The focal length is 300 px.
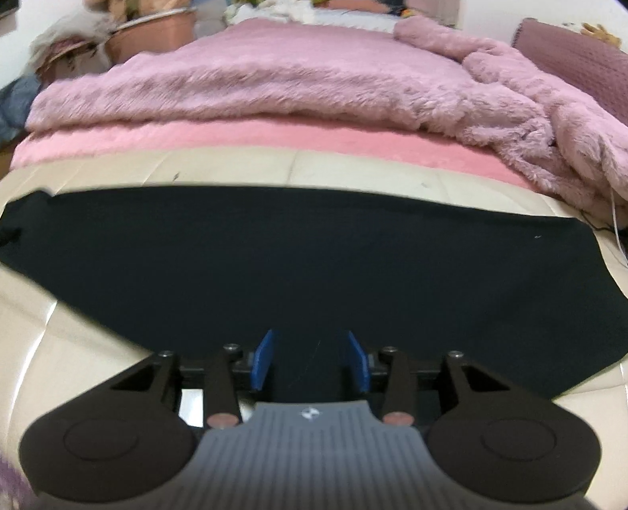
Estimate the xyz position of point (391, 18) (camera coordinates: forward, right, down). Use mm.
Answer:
(1607, 564, -1721)

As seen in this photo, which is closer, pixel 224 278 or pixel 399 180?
pixel 224 278

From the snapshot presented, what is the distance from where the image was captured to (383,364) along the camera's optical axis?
0.093m

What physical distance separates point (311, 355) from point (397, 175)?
261 millimetres

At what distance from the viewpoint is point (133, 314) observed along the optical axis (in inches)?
8.18

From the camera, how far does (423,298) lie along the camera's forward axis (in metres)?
0.216

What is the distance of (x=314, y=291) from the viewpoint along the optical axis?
222 mm

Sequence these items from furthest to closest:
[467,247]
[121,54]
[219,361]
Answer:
[121,54] > [467,247] > [219,361]

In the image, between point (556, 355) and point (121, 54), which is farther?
point (121, 54)

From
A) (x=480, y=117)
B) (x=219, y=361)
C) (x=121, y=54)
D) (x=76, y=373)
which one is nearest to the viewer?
(x=219, y=361)

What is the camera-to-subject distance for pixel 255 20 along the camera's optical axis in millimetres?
1486

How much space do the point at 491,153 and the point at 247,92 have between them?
418 mm

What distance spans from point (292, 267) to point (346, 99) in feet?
1.020

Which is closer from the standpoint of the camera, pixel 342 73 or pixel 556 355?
pixel 556 355

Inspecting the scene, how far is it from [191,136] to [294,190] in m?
0.260

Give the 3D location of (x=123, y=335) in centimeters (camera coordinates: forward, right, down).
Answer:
(19.5, -15.1, 6.2)

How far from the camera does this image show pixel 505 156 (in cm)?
40.4

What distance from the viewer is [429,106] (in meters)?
0.404

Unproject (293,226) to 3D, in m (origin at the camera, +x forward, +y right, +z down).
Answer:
(0.258, -0.017, -0.025)

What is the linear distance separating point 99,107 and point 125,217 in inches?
15.10

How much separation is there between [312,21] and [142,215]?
2.024m

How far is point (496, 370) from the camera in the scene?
18.0 cm

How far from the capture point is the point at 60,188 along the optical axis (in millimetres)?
357
